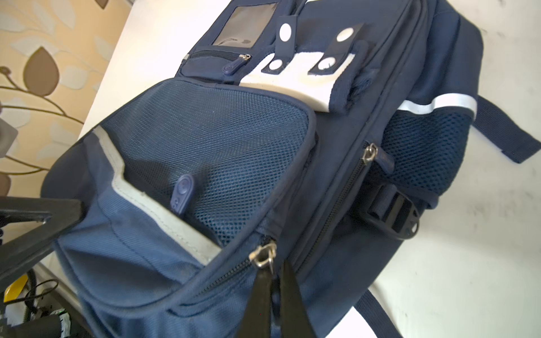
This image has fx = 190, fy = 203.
Prompt: Is the gap between the camera and the point at (389, 77) smaller than 20 centimeters? Yes or no?
Response: Yes.

Prompt: From the camera, how far is the point at (161, 253)?
Response: Approx. 10.3 centimeters.

Prompt: Can you see whether the point at (410, 174) or the point at (70, 310) is farther from the camera?
Response: The point at (70, 310).

Prompt: does the camera sit more than 10 centimeters from the point at (473, 47)
Yes or no?
Response: Yes.

Prompt: What's the camera's distance to the point at (480, 180)?
Response: Approx. 18.7 centimeters.

Prompt: Estimate the distance between the camera and the point at (71, 55).
Response: Approx. 51.8 centimeters.

Prompt: Find the real distance, not the image one, between the point at (71, 55) and the point at (410, 174).
Response: Approx. 81.1 centimeters.

